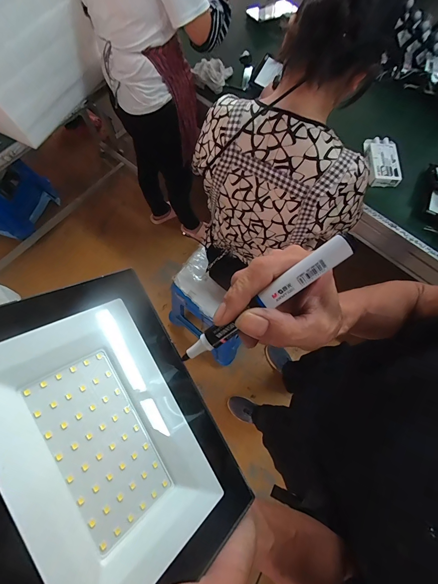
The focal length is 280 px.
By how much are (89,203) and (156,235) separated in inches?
17.55

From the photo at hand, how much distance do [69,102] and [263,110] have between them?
34.38 inches

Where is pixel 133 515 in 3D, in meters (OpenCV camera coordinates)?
(-0.049, 0.127, 0.160)

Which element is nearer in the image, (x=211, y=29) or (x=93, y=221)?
(x=211, y=29)

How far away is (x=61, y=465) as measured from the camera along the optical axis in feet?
0.488

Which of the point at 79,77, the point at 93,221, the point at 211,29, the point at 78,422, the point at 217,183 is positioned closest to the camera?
the point at 78,422

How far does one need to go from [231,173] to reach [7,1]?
2.641ft

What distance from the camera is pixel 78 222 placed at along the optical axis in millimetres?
1745

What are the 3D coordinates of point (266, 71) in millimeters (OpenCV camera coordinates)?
(189, -876, 1115)

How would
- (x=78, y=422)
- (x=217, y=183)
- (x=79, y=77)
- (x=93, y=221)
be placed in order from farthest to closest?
(x=93, y=221)
(x=79, y=77)
(x=217, y=183)
(x=78, y=422)

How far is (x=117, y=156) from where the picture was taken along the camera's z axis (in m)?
1.777

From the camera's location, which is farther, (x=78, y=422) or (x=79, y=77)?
(x=79, y=77)

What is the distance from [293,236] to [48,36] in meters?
0.989

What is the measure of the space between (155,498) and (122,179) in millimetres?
1886

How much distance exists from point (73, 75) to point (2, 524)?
128.9cm

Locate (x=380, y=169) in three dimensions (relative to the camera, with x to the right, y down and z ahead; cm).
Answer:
(53.5, -40.3, 92.8)

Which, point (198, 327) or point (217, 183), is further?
point (198, 327)

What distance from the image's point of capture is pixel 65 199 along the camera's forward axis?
181.1 centimetres

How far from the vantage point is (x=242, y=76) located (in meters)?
1.074

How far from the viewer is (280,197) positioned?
1.925 ft

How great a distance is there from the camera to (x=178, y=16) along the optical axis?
2.597 ft

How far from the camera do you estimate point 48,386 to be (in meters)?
0.159

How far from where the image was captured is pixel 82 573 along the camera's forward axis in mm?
134
